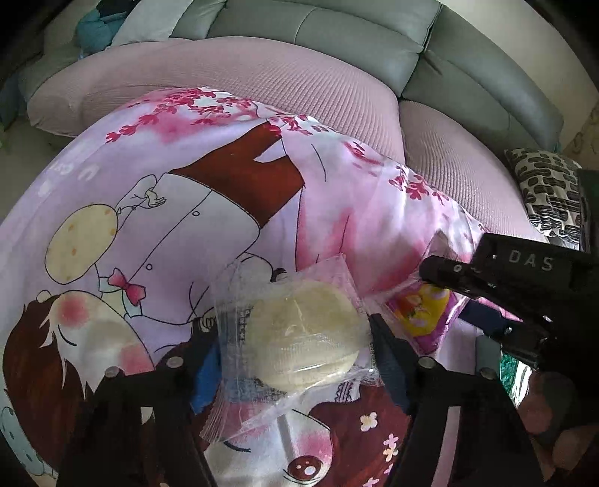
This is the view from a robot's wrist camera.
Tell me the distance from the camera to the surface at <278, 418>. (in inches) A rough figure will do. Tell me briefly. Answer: Close to 4 inches.
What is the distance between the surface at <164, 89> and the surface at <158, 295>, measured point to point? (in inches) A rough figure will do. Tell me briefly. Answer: About 12 inches, straight-line.
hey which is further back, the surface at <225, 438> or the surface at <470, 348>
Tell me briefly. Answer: The surface at <470, 348> is farther.
